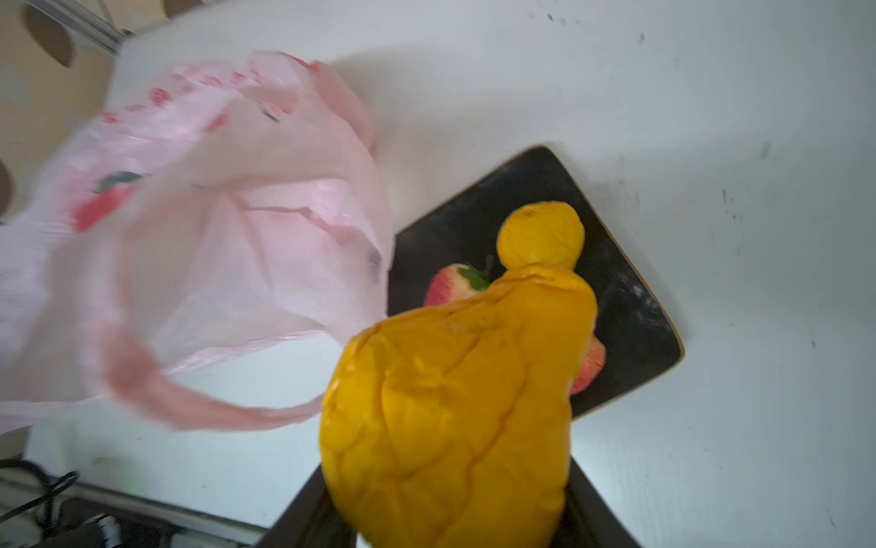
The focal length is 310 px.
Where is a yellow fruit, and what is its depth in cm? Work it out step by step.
Position in the image: (543, 231)
Edge pixels: (498, 235), (584, 235)
Size in the image = 584 - 498 = 86 px
Physical size ≈ 5.9 cm
Distance = focal length · physical size / size in the image = 310 · 5.9 / 86 = 21.3 cm
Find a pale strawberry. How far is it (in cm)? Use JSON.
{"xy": [457, 280], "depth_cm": 24.1}
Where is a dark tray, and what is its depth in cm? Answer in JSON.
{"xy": [454, 234], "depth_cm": 28.9}
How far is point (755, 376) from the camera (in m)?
0.22
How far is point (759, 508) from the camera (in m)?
0.20
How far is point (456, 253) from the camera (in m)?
0.29
